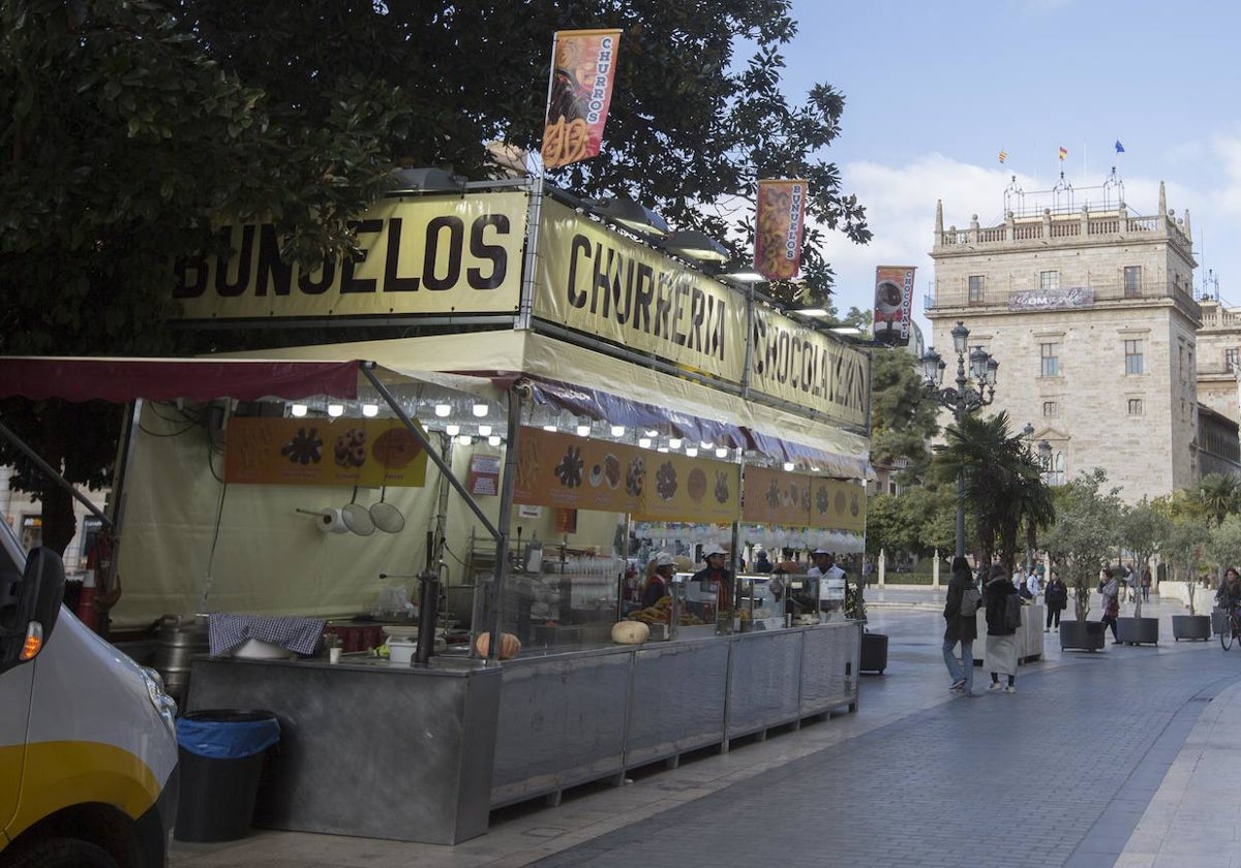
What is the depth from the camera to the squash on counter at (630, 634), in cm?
1019.5
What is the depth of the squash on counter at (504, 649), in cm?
860.9
